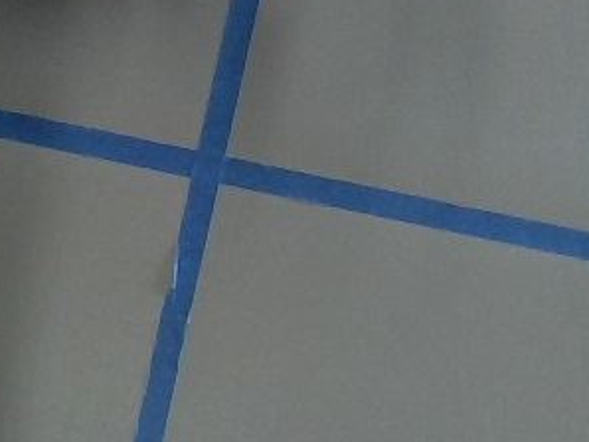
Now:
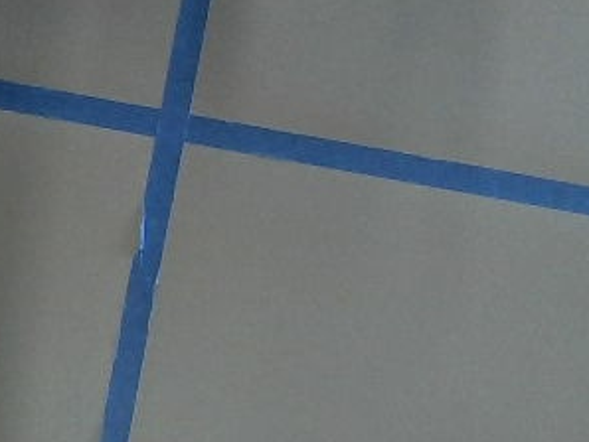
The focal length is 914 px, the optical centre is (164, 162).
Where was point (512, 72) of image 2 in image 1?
[545, 123]
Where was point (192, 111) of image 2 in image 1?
[228, 154]
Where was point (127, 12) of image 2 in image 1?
[167, 54]
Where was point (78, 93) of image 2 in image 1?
[116, 133]
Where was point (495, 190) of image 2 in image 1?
[524, 239]
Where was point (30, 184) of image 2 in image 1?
[66, 221]
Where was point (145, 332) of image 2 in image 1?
[175, 370]
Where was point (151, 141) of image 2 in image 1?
[186, 181]
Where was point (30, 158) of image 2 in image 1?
[67, 196]
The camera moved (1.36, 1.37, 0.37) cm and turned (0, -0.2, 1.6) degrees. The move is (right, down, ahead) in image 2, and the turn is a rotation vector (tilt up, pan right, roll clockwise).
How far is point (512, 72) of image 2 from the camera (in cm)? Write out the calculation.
Same point in image 1: (545, 123)
Lens distortion: small
Corrected for the turn = (545, 123) rotated by (0, 0.2, -1.6) degrees = (548, 112)
Shift in y = 112 - 72 = 40 px
Pixels from centre = 112 - 162 = -50 px
Depth = (focal length * move down - pixels from centre * move ahead) / shift = (914 * 1.37 - (-50) * 0.37) / 40 = (1252.18 - (-18.5)) / 40 = 1270.68 / 40 = 31.8 cm
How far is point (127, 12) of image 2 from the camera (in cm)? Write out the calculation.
Same point in image 1: (167, 54)
Lens distortion: small
Corrected for the turn = (167, 54) rotated by (0, 0.2, -1.6) degrees = (167, 54)
Shift in y = 54 - 12 = 42 px
Pixels from centre = 54 - 162 = -108 px
Depth = (focal length * move down - pixels from centre * move ahead) / shift = (914 * 1.37 - (-108) * 0.37) / 42 = (1252.18 - (-39.96)) / 42 = 1292.14 / 42 = 30.8 cm
